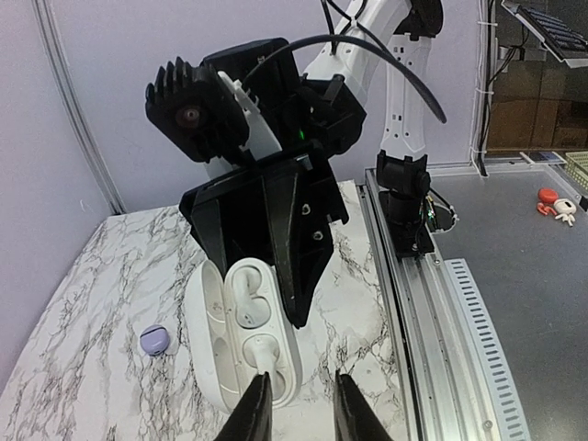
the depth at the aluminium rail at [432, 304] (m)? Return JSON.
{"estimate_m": 0.418}
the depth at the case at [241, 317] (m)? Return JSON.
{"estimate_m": 0.124}
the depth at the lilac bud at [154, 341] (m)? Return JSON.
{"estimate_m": 0.411}
